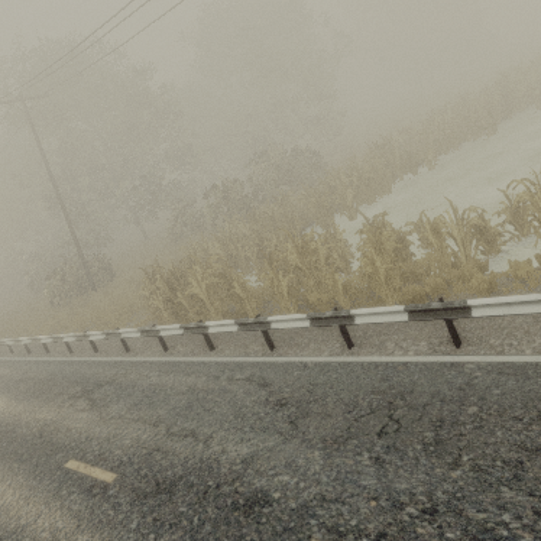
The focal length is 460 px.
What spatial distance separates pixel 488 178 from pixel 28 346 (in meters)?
21.3

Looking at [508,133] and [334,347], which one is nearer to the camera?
[334,347]

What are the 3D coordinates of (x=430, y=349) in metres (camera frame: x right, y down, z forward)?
(2.64, 1.26, 8.56)

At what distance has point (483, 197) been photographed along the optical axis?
672 inches

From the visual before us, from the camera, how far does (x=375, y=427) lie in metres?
6.99

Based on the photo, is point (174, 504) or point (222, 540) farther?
point (174, 504)

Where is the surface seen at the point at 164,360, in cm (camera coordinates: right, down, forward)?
(-290, 234, 1250)

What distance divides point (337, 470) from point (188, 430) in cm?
325

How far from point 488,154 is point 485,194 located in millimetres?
4909

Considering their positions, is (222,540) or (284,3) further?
(284,3)

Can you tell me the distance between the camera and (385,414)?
7.17 m

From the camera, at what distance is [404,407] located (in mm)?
7174

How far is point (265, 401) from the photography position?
868 centimetres

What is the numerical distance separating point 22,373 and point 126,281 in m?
8.07

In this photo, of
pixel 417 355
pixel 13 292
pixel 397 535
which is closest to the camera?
pixel 397 535

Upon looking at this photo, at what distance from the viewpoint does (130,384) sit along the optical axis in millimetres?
11811

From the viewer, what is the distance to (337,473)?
6.44 meters

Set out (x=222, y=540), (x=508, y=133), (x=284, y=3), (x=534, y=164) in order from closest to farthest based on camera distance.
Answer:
1. (x=222, y=540)
2. (x=534, y=164)
3. (x=508, y=133)
4. (x=284, y=3)

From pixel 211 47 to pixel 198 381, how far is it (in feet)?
112
